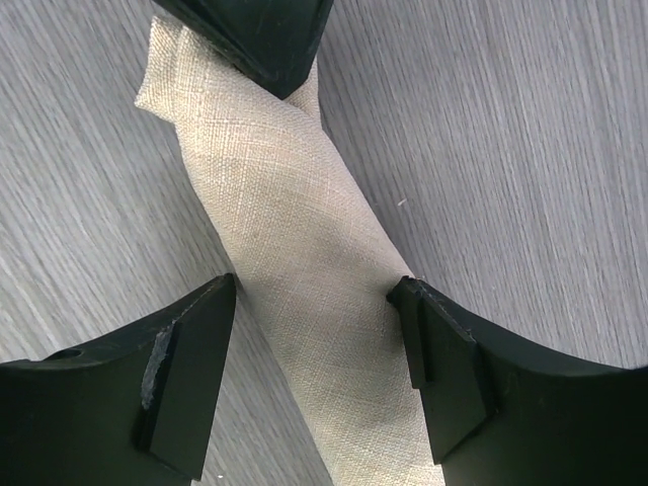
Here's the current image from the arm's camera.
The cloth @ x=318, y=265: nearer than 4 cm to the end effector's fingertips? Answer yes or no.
Yes.
